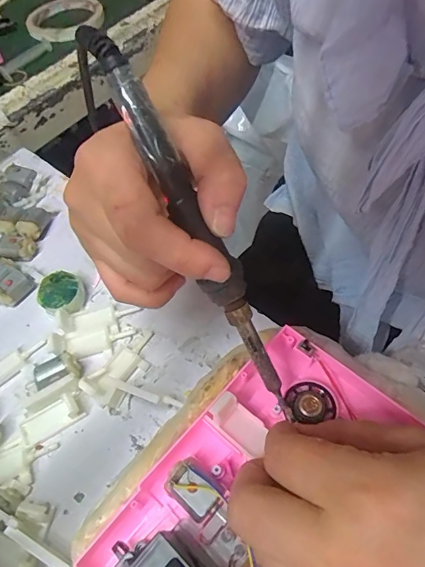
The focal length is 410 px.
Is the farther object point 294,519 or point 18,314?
point 18,314

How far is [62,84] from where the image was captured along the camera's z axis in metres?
0.458

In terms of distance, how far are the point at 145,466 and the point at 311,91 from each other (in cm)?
23.5

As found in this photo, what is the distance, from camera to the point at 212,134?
0.631 feet

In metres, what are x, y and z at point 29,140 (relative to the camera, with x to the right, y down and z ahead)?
(-0.201, -0.157, 0.454)

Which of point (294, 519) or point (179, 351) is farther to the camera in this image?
point (179, 351)

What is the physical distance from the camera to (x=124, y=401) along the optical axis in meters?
0.271

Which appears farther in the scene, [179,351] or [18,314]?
[18,314]

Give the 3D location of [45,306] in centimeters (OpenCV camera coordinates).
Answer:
(-12.3, 1.7, 30.1)

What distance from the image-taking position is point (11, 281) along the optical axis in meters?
0.313

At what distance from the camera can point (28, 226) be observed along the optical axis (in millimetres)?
343

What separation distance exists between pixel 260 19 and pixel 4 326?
0.962ft

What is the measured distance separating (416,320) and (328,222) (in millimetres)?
119

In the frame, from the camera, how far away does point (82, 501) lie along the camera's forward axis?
24.1 centimetres

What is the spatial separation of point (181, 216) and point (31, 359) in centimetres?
17.7

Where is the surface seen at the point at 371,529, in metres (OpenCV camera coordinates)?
(0.051, 0.080, 0.131)

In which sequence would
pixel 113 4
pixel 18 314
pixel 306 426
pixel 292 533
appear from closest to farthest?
pixel 292 533 < pixel 306 426 < pixel 18 314 < pixel 113 4

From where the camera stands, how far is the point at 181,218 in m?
0.189

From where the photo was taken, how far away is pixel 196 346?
289mm

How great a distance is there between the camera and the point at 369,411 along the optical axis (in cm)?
22.6

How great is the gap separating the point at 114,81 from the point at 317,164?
14.5 centimetres

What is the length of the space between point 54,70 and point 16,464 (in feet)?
1.381

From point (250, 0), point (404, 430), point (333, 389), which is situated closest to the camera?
point (404, 430)
